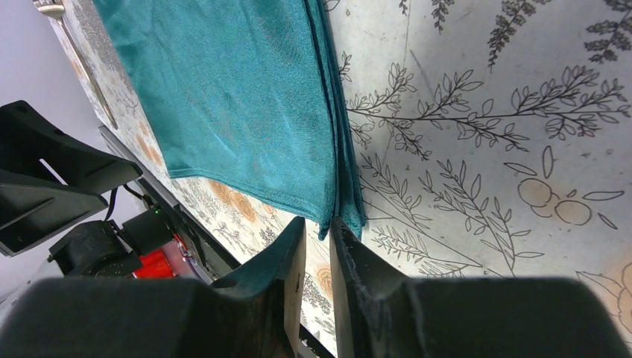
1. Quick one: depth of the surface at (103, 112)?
53.5 centimetres
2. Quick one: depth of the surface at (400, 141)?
12.2 centimetres
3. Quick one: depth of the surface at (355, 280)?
7.3 centimetres
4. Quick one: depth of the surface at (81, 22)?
36.6 centimetres
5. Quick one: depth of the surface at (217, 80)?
19.4 centimetres
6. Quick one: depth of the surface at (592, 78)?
7.3 centimetres
